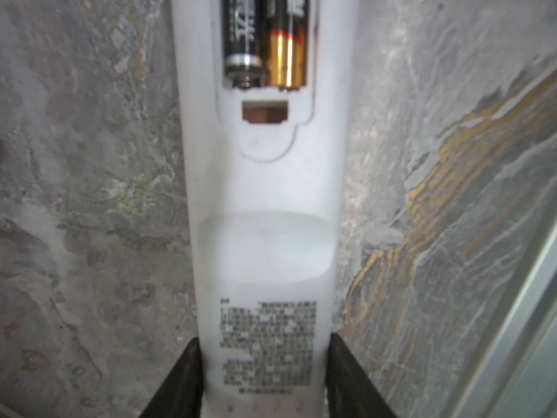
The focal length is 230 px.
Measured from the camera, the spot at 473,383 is 5 in away.
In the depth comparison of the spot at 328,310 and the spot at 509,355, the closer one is the spot at 328,310.
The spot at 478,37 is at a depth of 3 in.
